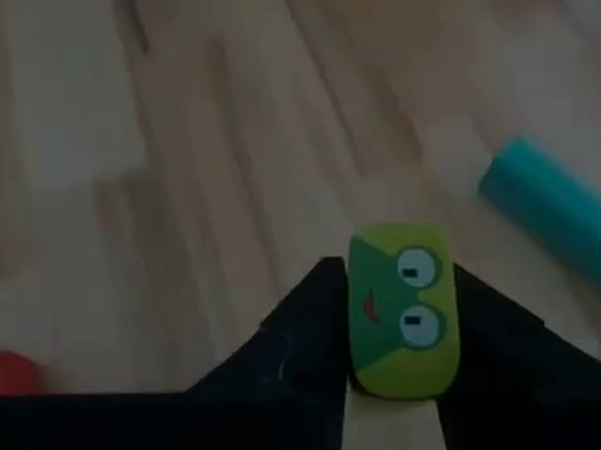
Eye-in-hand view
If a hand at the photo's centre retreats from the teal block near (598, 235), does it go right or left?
left

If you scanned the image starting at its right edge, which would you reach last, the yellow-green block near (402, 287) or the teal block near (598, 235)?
the yellow-green block

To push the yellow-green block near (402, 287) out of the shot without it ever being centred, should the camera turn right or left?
left

